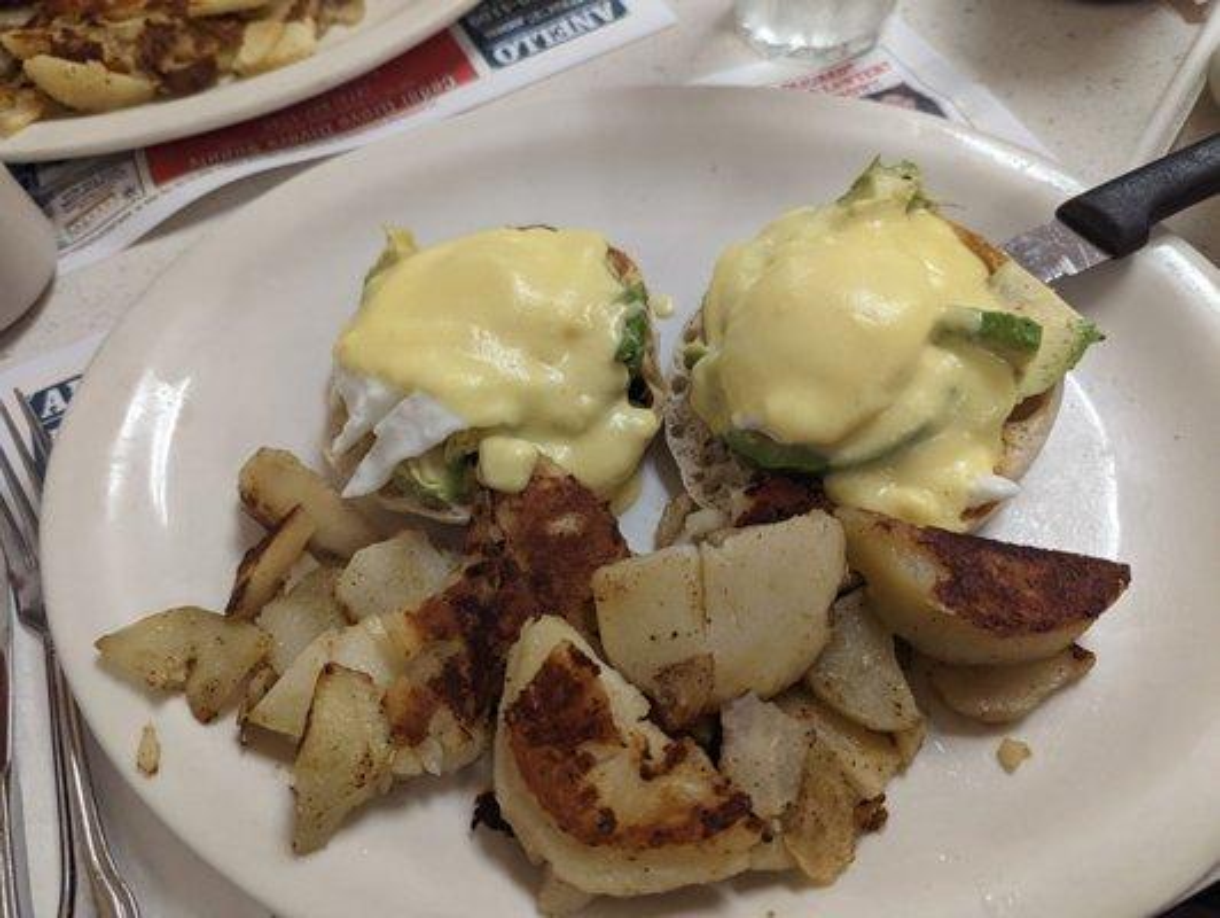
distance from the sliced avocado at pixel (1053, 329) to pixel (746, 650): 11.8 centimeters.
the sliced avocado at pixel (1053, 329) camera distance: 44.4 centimeters.
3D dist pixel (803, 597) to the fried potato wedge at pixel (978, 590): 3.9 centimeters.
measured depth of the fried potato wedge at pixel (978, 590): 40.0 centimeters.
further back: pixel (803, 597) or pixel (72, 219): Pixel (72, 219).
